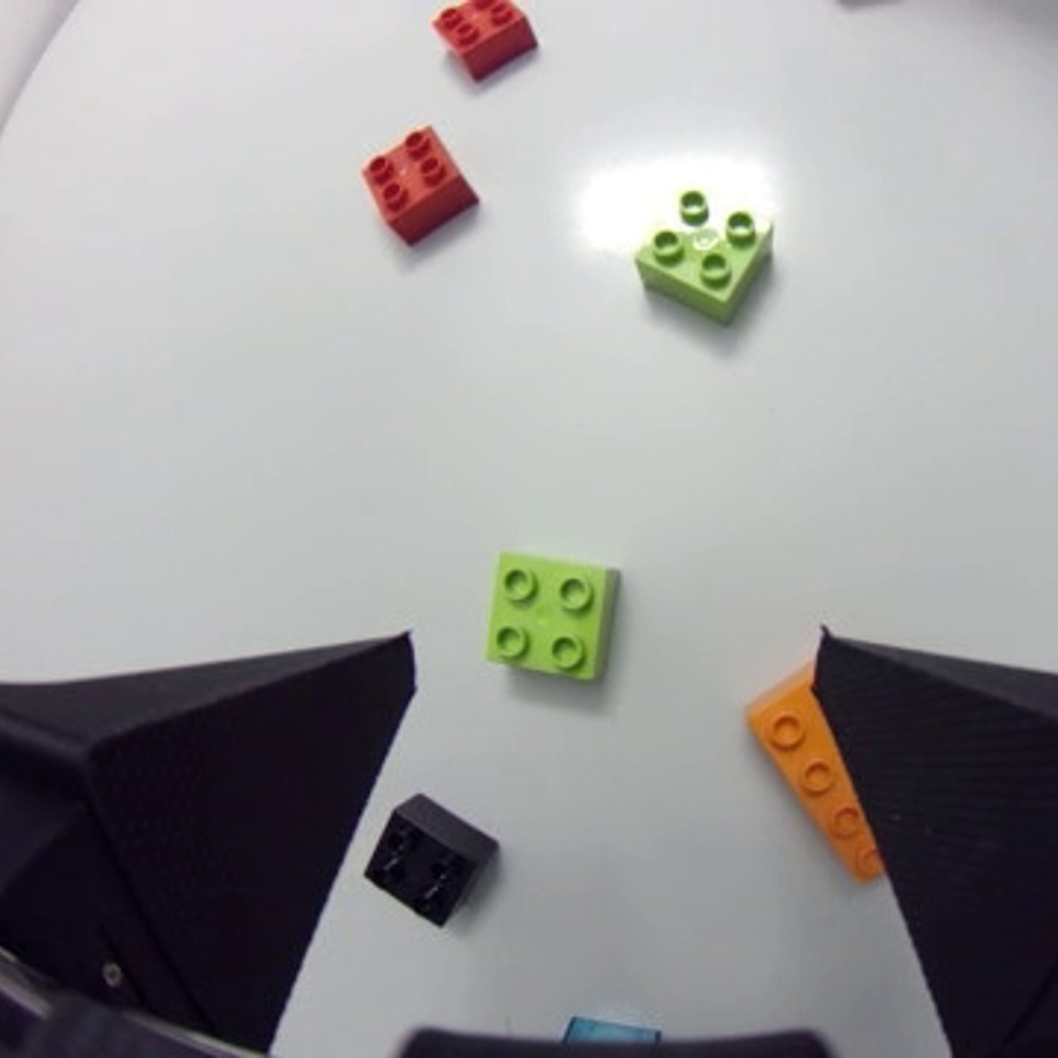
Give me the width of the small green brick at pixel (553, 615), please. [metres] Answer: Best guess: 0.034 m.
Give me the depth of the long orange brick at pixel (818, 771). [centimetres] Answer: Looks like 15.9 cm.
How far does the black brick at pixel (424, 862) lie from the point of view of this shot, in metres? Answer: Close to 0.175 m.
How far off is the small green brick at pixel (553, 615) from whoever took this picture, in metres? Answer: Estimated at 0.179 m.
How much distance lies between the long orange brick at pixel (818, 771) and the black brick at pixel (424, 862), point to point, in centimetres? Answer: 12.0 cm
